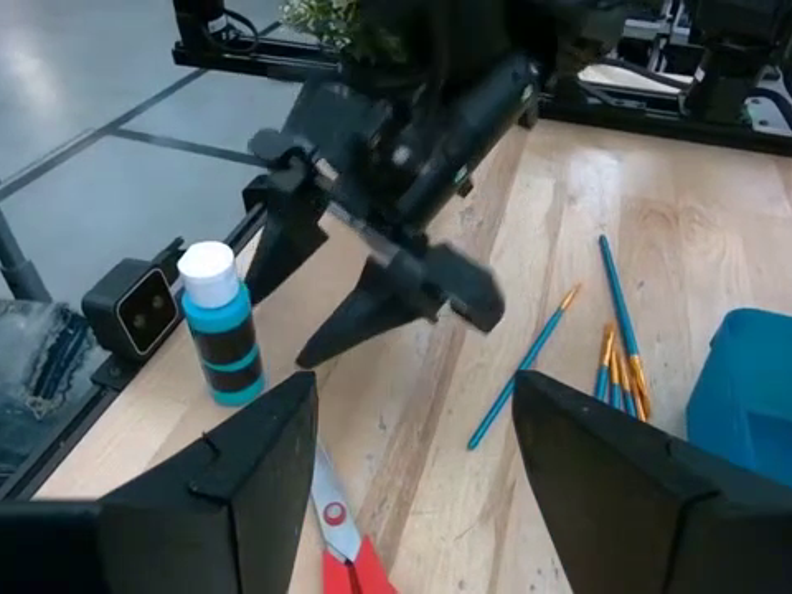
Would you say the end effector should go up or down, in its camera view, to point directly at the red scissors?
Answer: down
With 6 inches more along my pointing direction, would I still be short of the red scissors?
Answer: no
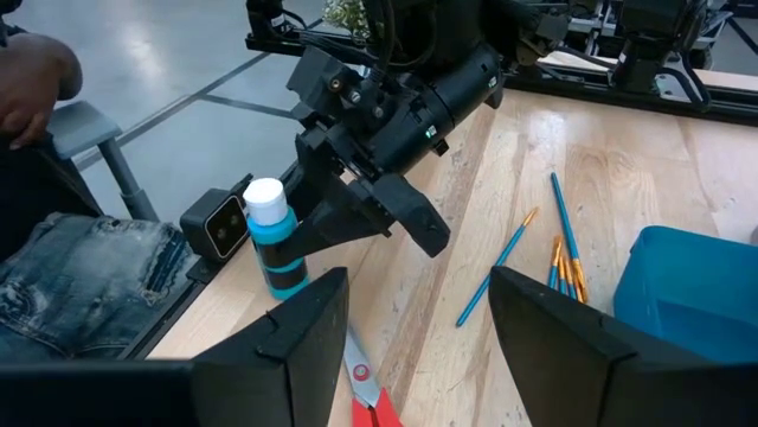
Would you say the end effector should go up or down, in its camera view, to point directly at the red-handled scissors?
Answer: down
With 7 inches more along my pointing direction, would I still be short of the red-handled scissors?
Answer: no
